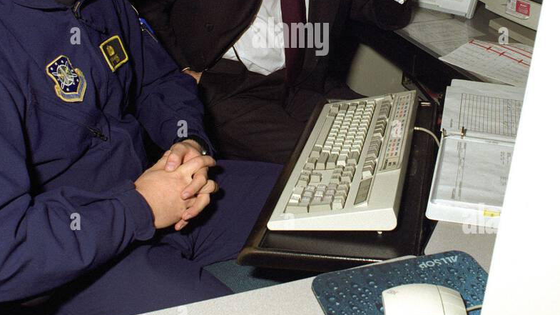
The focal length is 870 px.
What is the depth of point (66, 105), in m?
1.588
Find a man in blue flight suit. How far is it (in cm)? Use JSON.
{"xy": [67, 109], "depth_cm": 158.7}
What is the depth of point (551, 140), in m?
1.004
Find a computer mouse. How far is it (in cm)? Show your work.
Location: (424, 308)
Endpoints: (383, 303), (466, 313)
Size in the image = sqrt((466 - 383)^2 + (313 - 303)^2) = 84 px
Real size ≈ 11.5 cm
Distance from the camera = focal length * real size / size in the image = 870 * 11.5 / 84 = 119.1 cm
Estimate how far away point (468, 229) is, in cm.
142.9
